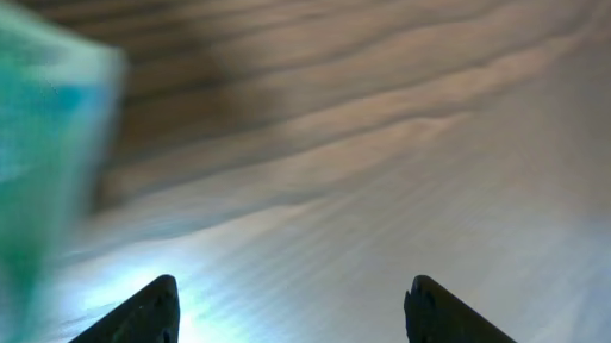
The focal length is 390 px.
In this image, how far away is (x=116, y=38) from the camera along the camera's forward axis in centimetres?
11.3

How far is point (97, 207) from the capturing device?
0.115 m

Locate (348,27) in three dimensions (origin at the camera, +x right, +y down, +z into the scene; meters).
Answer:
(0.018, -0.060, 0.160)

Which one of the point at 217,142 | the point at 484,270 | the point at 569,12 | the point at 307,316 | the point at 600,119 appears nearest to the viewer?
the point at 217,142

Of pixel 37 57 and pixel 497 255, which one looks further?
pixel 497 255

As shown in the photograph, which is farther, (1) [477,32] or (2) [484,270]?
(2) [484,270]

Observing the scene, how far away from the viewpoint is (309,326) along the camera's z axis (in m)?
0.164

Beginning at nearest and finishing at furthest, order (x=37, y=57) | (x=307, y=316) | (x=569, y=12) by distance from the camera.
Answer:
(x=37, y=57) → (x=307, y=316) → (x=569, y=12)

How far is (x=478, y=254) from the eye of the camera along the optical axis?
22.5 cm

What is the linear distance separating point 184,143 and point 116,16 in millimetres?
44

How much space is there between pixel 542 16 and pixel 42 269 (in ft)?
0.937

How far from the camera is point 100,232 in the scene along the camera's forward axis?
11.6 centimetres

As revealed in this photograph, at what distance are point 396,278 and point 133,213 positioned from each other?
12.6cm

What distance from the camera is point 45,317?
110mm

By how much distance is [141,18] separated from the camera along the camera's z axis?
11.6 centimetres

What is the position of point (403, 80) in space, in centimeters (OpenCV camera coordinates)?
(4.5, -4.2, 18.0)

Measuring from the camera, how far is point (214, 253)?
137 millimetres

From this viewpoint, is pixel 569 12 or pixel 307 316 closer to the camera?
pixel 307 316

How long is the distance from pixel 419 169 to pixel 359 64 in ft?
0.202

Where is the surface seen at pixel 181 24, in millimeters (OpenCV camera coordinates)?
(-41, -48, 123)

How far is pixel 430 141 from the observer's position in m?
0.194

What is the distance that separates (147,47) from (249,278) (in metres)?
0.089

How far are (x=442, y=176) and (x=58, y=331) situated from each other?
0.175 meters
